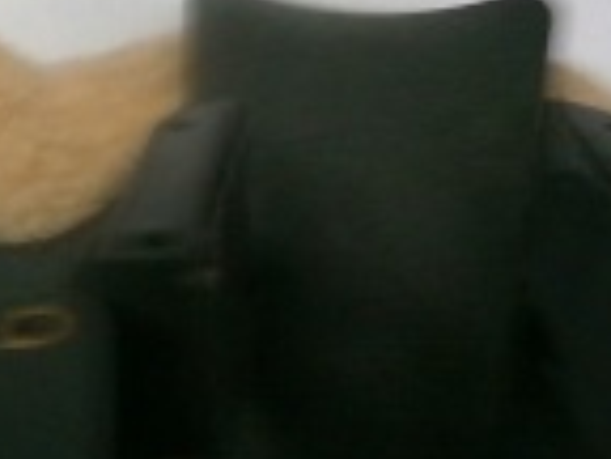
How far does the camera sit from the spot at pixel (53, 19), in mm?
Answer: 169mm
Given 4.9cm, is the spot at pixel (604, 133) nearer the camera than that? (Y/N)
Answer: N
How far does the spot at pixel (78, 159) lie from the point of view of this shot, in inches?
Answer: 4.9in
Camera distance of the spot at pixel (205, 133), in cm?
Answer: 9.6cm
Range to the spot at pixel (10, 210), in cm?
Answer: 12.1cm
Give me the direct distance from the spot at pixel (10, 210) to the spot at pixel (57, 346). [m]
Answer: 0.055m
